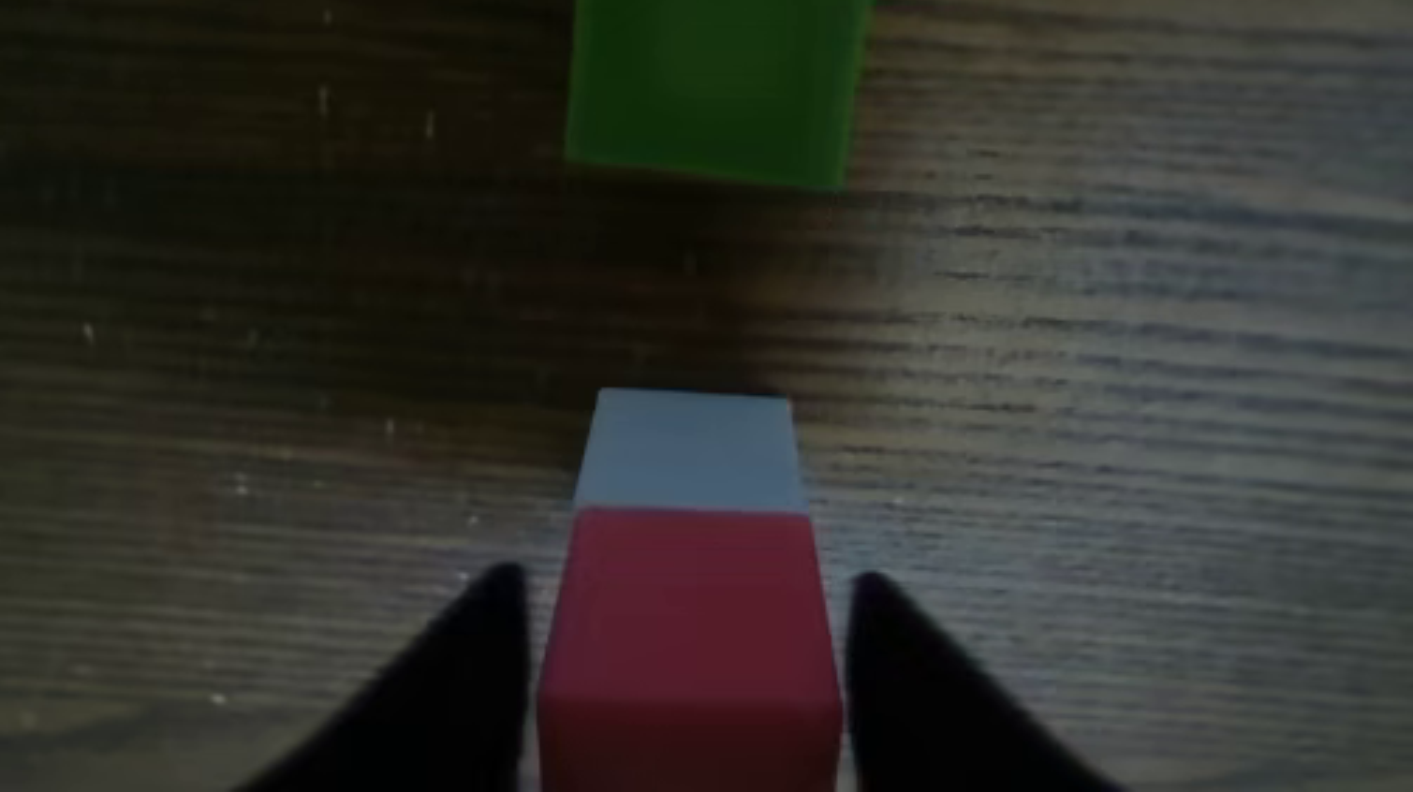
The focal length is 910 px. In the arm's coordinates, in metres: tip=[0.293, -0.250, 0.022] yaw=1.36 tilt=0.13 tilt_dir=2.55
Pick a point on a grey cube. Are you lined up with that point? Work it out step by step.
Grey cube: at (689, 450)
Where the gripper would land: (678, 625)
Error right in the image ≈ 0.002 m
Error up in the image ≈ 0.012 m
Image right, in the arm's axes = (cos(yaw), sin(yaw)) = (cos(1.36), sin(1.36)) = (0.209, 0.978)
Image up, in the arm's axes = (-sin(yaw), cos(yaw)) = (-0.978, 0.209)
Move = error right × image right + error up × image up = 0.002 × (0.209, 0.978) + 0.012 × (-0.978, 0.209) = (-0.011, 0.004) m
Goal = tip + move = (0.293, -0.250) + (-0.011, 0.004) = (0.282, -0.246) m
Distance to move = √((-0.011)² + 0.004²) = 0.012 m
Lined up (within 0.02 m)? 0.012 < 0.02, so yes
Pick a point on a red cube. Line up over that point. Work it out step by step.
Red cube: at (689, 658)
Where the gripper would land: (678, 625)
Error right in the image ≈ 0.001 m
Error up in the image ≈ 0.009 m (measured in the arm's xy plane; from this camera angle, the point appears below the landing spot)
Image right, in the arm's axes = (cos(yaw), sin(yaw)) = (cos(1.36), sin(1.36)) = (0.209, 0.978)
Image up, in the arm's axes = (-sin(yaw), cos(yaw)) = (-0.978, 0.209)
Move = error right × image right + error up × image up = 0.001 × (0.209, 0.978) + 0.009 × (-0.978, 0.209) = (-0.009, 0.003) m
Goal = tip + move = (0.293, -0.250) + (-0.009, 0.003) = (0.284, -0.247) m
Distance to move = √((-0.009)² + 0.003²) = 0.009 m
Already lined up (within 0.02 m)? 0.009 < 0.02, so yes
